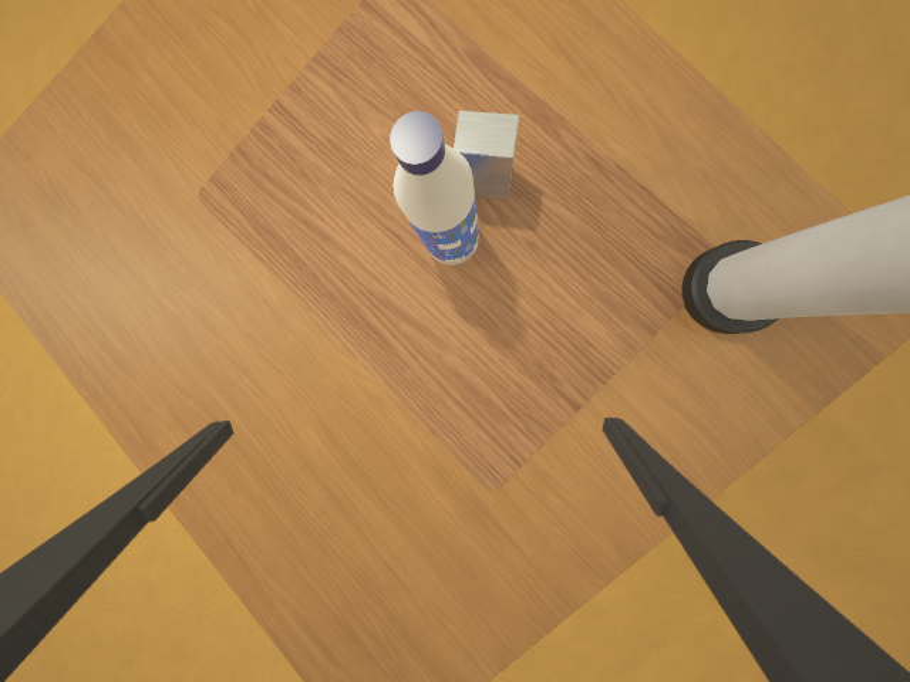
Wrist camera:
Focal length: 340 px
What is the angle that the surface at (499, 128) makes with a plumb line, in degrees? 90 deg.
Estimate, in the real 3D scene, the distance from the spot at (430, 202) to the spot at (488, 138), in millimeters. 105 millimetres.
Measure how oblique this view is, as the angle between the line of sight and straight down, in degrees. 6 deg.
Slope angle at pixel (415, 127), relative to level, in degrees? 0 deg.
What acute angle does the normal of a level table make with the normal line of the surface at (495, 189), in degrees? 90 deg.
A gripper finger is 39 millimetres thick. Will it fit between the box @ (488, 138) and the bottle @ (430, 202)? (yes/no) No.
